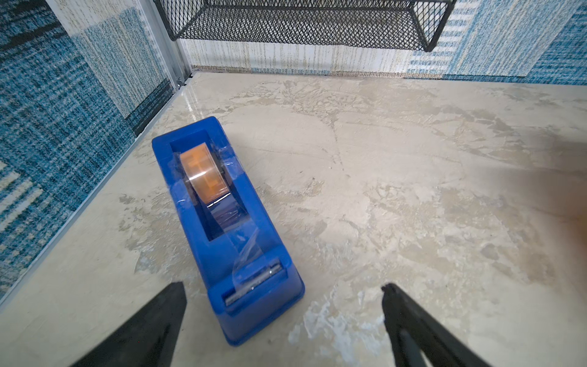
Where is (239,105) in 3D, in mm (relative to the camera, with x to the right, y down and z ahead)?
(-68, -106, 322)

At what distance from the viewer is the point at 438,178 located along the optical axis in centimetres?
22.0

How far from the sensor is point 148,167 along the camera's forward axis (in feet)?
0.803

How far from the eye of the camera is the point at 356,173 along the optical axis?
0.229 metres

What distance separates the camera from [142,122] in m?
0.366

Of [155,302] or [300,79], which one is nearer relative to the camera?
[155,302]

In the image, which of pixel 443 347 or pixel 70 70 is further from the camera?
pixel 70 70

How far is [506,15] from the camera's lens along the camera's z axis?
1.021 ft

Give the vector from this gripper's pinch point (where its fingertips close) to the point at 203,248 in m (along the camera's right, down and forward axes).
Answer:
(-0.049, -0.010, 0.034)

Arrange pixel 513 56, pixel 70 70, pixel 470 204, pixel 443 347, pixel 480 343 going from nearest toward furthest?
pixel 443 347, pixel 480 343, pixel 470 204, pixel 70 70, pixel 513 56

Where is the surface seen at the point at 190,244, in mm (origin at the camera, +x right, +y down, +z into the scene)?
(-59, 40, 131)

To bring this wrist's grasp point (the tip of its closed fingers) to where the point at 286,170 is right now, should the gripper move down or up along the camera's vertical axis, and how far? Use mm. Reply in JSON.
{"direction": "up", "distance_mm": 59}

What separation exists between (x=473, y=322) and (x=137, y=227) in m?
0.282

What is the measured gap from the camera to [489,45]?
1.109ft

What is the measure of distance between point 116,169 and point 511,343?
0.385m

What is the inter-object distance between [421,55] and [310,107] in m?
0.232

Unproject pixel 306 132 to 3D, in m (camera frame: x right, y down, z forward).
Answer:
(0.031, -0.057, 0.276)

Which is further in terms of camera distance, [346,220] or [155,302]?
[346,220]

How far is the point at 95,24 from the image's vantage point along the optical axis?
27.4 cm

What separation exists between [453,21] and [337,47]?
17.9 cm

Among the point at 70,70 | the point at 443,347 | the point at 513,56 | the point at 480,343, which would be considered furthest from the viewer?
the point at 513,56

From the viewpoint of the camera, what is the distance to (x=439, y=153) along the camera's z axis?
0.242 meters

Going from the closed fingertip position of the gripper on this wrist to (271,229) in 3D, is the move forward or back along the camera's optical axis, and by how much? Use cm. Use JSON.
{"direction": "forward", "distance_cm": 4.1}

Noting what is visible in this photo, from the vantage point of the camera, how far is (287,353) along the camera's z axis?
136mm

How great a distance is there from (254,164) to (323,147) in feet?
0.286

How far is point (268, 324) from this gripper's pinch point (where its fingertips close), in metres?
0.071

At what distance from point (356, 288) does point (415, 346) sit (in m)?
0.082
